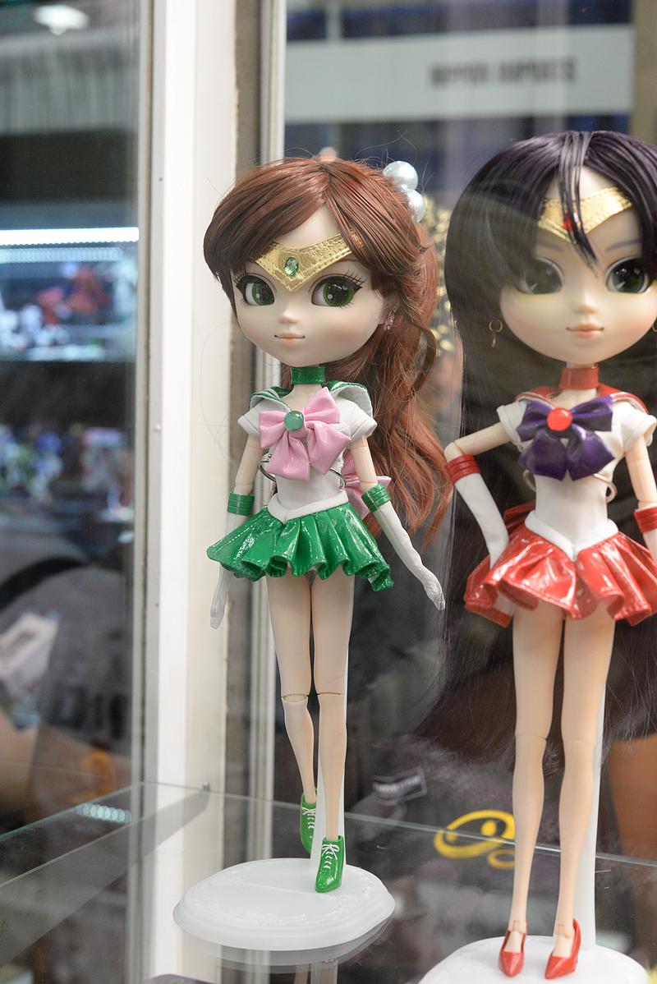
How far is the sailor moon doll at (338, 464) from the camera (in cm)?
59.3
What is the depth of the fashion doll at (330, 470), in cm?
59.3
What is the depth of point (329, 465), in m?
0.542
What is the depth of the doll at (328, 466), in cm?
59.3
